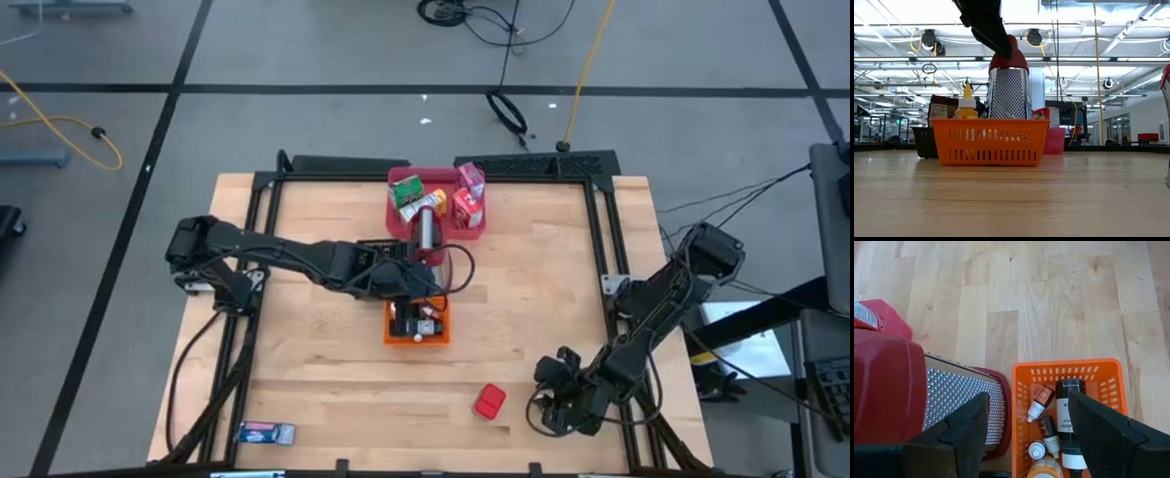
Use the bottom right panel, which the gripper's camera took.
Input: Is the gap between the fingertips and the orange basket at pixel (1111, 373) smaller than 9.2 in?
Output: yes
